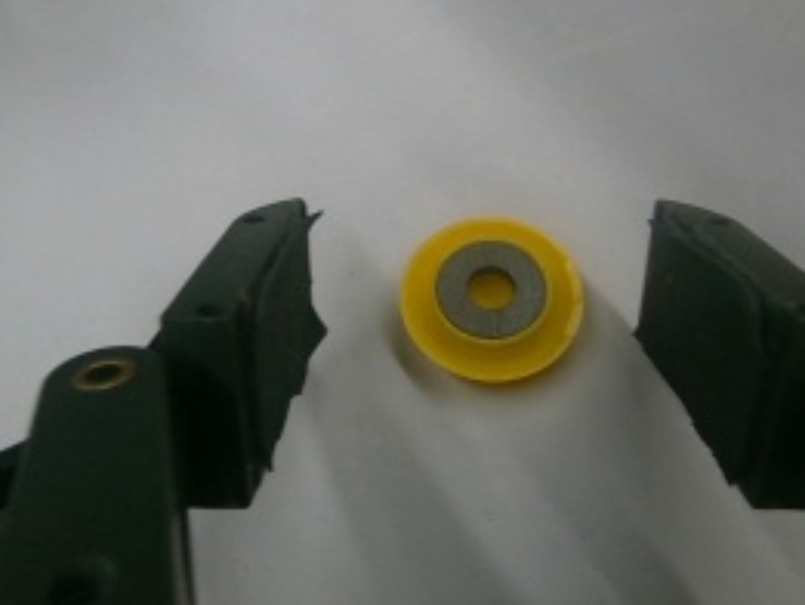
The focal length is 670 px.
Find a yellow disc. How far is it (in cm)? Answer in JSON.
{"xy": [501, 359], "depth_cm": 10.3}
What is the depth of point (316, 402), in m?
0.108
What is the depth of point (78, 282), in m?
0.122
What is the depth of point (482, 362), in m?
0.103
